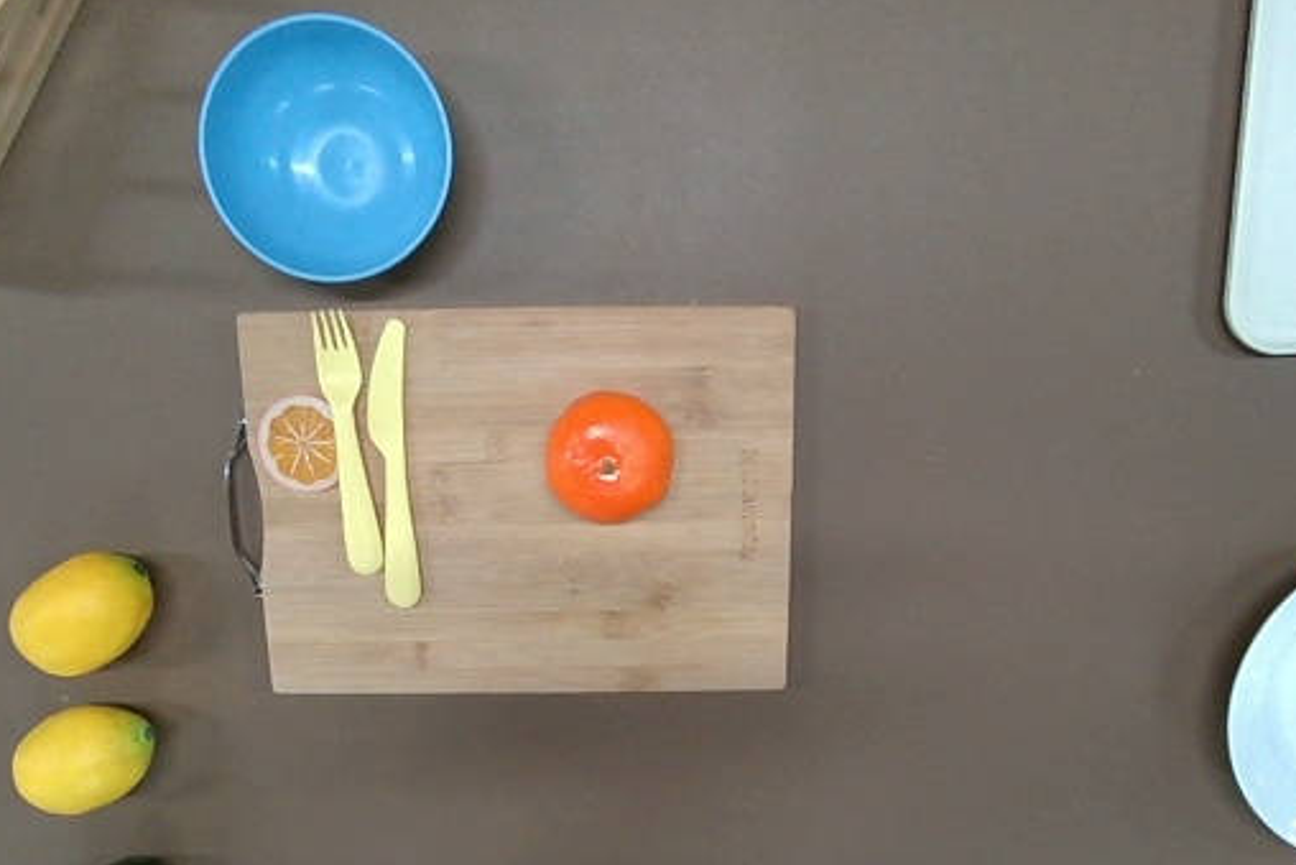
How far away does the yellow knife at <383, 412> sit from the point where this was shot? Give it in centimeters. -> 59.1 cm
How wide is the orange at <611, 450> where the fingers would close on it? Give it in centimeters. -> 7.0 cm
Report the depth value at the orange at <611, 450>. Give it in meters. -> 0.547 m
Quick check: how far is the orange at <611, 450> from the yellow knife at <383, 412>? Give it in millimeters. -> 146 mm
